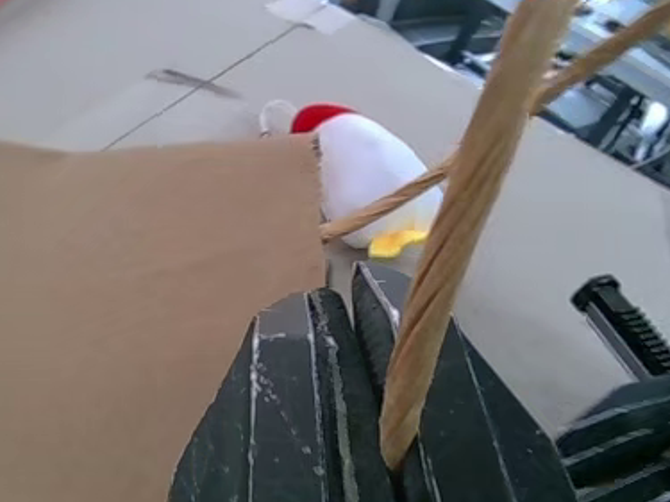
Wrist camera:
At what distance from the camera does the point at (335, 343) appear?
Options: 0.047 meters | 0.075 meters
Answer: 0.075 meters
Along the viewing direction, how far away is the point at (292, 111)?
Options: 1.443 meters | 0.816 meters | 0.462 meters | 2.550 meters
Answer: 0.462 meters
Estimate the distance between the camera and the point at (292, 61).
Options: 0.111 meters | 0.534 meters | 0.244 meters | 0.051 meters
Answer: 0.534 meters
